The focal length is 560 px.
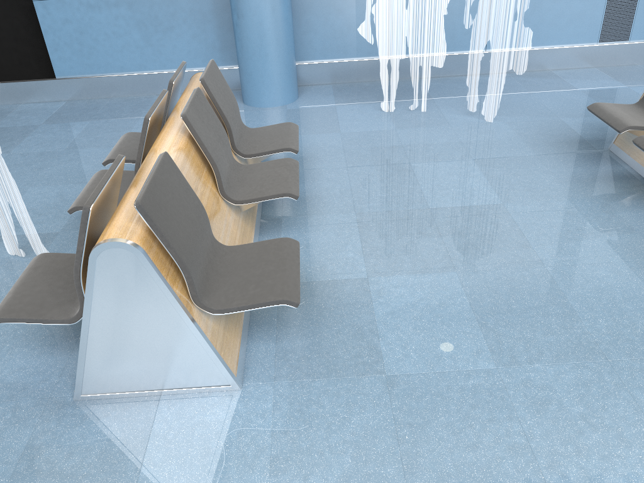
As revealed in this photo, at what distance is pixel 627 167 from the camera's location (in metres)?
4.08

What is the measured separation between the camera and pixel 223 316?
2.54 m

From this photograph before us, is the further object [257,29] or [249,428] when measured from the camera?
[257,29]

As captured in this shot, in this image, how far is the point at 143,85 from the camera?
20.2ft

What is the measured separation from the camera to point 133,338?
7.41 feet

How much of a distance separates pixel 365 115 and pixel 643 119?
2357 millimetres

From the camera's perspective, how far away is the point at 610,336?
2591 millimetres

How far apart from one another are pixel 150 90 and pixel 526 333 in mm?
5040

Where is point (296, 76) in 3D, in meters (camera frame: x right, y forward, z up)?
(-0.26, 5.76, 1.70)

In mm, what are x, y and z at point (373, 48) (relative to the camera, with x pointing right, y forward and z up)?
(566, 6081, 2109)

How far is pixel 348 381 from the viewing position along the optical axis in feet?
8.00

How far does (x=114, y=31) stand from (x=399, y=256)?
4390mm

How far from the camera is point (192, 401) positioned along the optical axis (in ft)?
7.83

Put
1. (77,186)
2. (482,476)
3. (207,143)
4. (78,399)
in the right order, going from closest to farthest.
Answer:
1. (482,476)
2. (78,399)
3. (207,143)
4. (77,186)

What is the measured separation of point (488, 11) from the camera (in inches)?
180

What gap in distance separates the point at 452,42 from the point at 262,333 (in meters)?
4.58

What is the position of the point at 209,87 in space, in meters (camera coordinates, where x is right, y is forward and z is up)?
(-0.70, 3.44, 0.95)

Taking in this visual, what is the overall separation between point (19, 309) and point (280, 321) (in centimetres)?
116

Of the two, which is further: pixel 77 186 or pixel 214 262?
pixel 77 186

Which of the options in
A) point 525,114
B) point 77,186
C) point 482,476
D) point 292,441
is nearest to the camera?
point 482,476

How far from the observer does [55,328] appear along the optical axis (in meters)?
2.85

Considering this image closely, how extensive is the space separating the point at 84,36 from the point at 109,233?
15.5 ft
